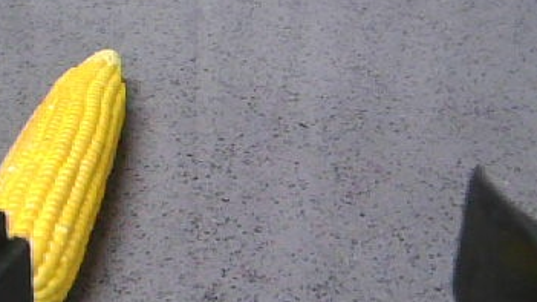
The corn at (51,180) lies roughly twenty-three centimetres from the fingertips.
